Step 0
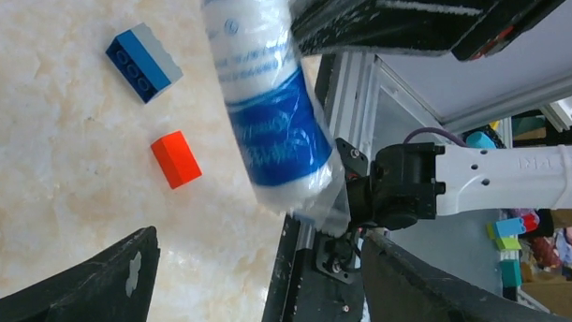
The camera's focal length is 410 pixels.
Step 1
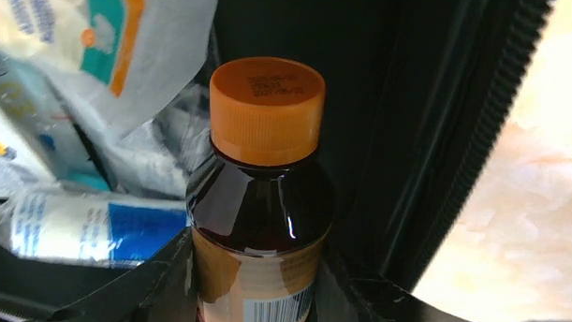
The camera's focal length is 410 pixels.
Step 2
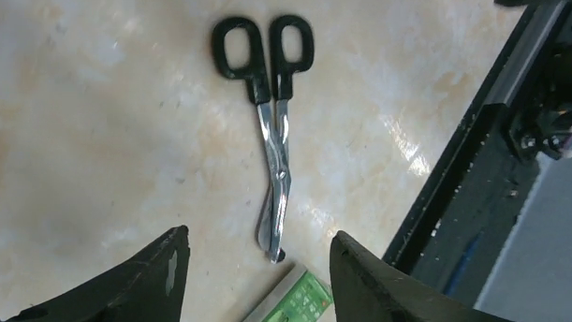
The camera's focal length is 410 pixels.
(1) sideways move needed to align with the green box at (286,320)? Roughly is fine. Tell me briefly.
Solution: Maybe 19 millimetres right.
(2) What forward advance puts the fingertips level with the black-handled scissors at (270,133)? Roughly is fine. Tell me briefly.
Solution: Close to 98 millimetres.
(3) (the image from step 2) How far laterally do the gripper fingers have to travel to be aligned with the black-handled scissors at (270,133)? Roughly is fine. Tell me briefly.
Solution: Approximately 8 millimetres right.
